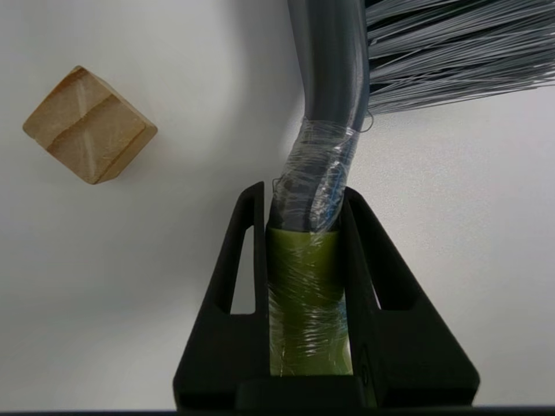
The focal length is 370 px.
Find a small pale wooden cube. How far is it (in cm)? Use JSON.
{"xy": [90, 123], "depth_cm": 10.7}
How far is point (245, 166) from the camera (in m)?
0.142
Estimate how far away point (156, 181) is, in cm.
13.7
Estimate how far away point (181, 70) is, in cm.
13.3
